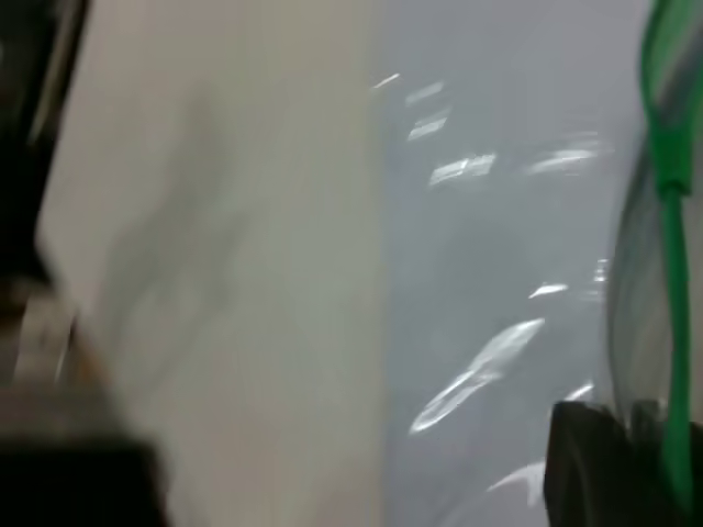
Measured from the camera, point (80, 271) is 647 mm away.
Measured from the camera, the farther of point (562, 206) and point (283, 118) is point (283, 118).
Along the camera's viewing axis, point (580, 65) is 228 mm out.
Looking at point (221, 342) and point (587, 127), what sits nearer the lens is point (587, 127).
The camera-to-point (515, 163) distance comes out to 246 mm.
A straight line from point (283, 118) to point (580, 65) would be 190 mm long.
